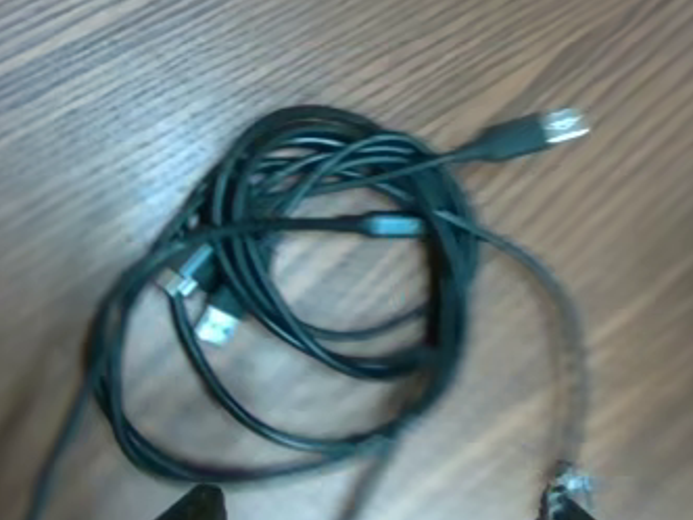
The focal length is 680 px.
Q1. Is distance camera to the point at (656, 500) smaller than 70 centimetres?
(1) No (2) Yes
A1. 2

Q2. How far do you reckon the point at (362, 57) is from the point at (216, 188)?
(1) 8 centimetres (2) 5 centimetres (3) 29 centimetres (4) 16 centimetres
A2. 1

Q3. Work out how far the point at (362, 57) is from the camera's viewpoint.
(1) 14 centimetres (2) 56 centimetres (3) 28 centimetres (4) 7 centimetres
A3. 3

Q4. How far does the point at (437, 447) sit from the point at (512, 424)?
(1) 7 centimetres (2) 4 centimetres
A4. 2

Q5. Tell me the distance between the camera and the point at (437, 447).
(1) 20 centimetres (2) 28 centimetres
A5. 2

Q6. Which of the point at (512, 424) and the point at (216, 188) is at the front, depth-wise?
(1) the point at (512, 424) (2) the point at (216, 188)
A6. 2

